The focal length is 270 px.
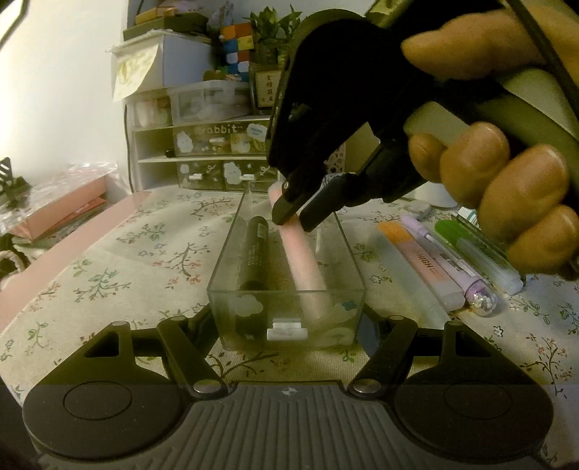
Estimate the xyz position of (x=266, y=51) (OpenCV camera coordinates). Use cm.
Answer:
(-3.3, -28.4, 32.5)

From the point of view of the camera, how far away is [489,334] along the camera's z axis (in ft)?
0.43

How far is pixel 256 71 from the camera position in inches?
13.05

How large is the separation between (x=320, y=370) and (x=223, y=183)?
0.899 feet

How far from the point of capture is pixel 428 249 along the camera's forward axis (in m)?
0.20

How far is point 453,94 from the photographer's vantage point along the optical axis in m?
0.07

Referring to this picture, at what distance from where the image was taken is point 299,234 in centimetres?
18.0

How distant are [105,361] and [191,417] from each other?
0.04 m

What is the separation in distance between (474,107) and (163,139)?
386mm

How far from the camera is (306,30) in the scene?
0.07 m

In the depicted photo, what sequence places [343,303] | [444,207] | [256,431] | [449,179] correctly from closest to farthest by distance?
[256,431]
[449,179]
[343,303]
[444,207]

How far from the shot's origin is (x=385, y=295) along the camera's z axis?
0.17 metres

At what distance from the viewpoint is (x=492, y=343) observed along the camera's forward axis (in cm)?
12.5

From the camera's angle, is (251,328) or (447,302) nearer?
(251,328)

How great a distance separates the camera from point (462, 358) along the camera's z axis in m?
0.06

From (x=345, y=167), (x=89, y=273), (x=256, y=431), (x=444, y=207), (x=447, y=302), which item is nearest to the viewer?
(x=256, y=431)

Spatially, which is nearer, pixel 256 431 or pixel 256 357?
pixel 256 431

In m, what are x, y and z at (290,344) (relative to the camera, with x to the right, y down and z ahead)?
(0.001, 0.051, 0.129)

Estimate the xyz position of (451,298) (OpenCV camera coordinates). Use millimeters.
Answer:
(106, 36, 150)

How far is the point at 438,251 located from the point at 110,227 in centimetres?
33.7

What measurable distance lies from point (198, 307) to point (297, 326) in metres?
0.07

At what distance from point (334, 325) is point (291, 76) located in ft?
0.36

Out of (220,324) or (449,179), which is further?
(220,324)
